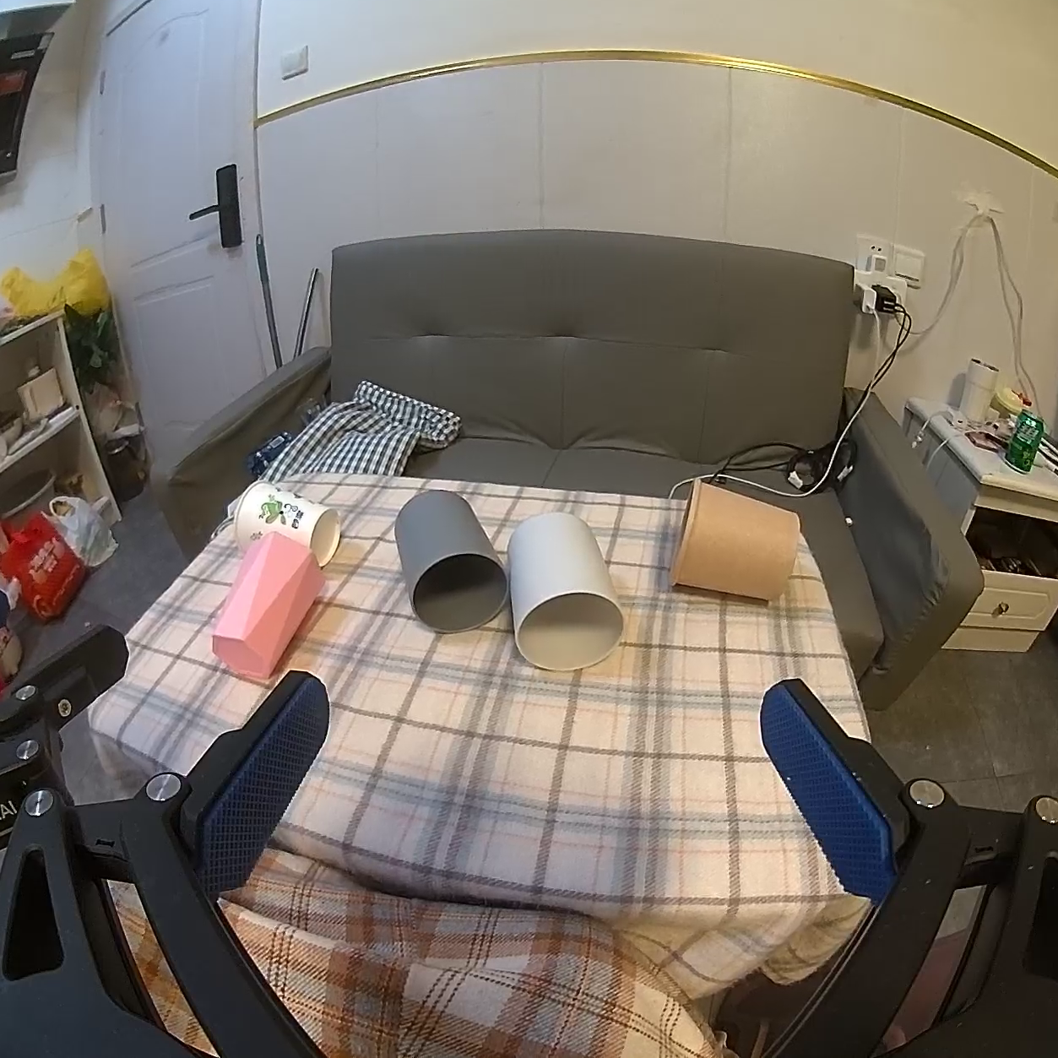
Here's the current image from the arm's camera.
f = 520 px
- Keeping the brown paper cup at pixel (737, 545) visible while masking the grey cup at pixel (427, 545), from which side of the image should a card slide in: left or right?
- left
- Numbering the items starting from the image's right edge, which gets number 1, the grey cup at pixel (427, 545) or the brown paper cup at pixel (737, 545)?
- the brown paper cup
